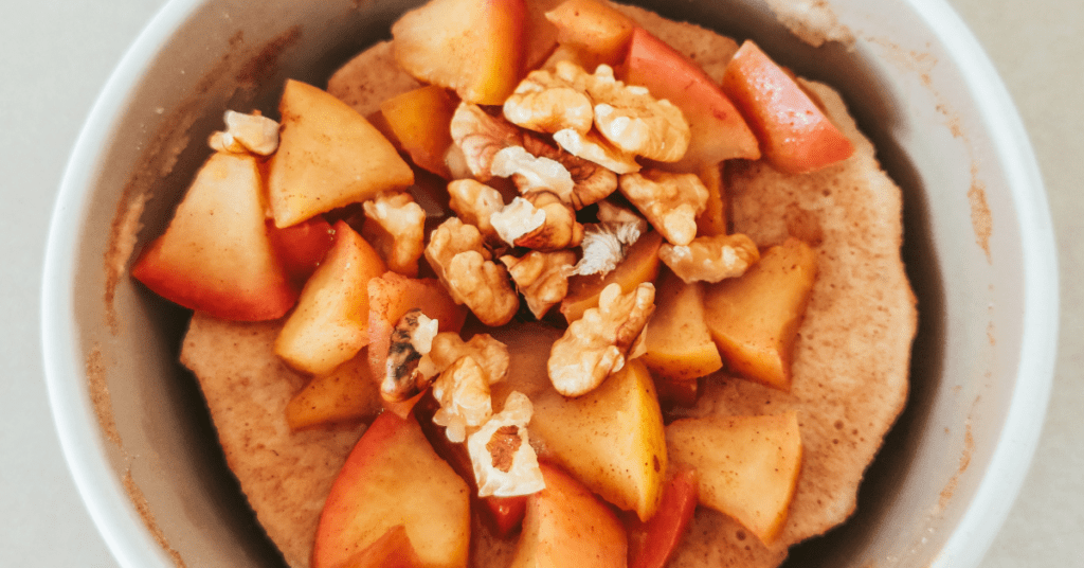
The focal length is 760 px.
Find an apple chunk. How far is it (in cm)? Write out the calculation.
Location: (220, 249)
Opposite edges: (212, 156), (224, 318)
Size in the image = √((224 − 212)² + (318 − 156)²) = 162 px
Physical size ≈ 2.5 cm
Depth = focal length × physical size ÷ size in the image = 760 × 2.5 ÷ 162 = 11.7 cm
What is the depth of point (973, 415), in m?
0.115
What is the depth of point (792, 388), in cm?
11.9
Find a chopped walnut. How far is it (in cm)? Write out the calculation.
Location: (599, 339)
Opposite edges: (556, 388), (650, 284)
Size in the image = √((650 − 556)² + (388 − 284)²) = 140 px
Physical size ≈ 2.1 cm
Depth = focal length × physical size ÷ size in the image = 760 × 2.1 ÷ 140 = 11.4 cm
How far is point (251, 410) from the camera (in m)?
0.120
